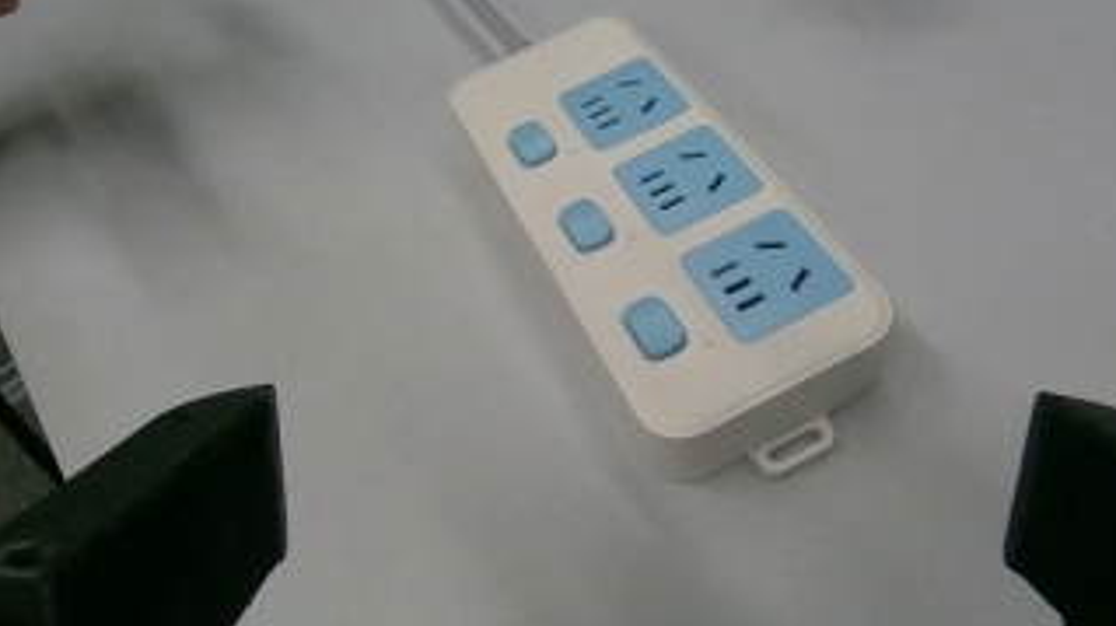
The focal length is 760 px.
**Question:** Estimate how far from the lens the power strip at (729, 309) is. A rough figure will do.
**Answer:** About 20 cm.

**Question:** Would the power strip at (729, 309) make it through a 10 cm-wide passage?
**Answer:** Yes.

